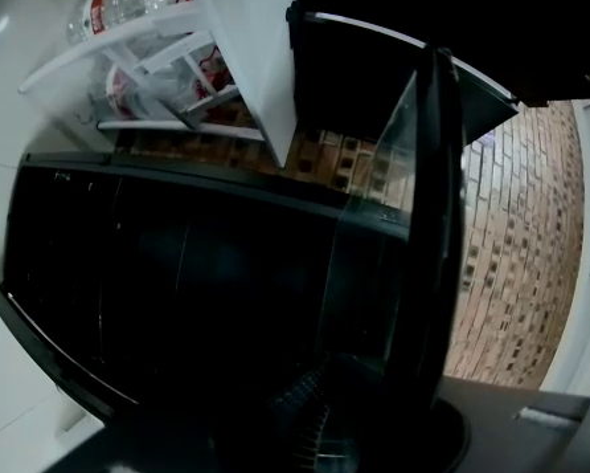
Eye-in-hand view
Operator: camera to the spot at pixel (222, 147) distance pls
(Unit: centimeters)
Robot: 64.9 centimeters
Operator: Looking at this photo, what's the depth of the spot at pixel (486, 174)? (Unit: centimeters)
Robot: 54.8 centimeters
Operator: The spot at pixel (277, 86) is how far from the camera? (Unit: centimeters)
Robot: 36.9 centimeters
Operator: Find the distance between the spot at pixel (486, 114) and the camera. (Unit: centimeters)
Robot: 27.5 centimeters
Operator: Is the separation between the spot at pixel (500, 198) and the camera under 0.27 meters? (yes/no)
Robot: no
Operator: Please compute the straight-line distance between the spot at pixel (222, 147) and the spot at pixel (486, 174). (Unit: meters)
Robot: 0.974 meters
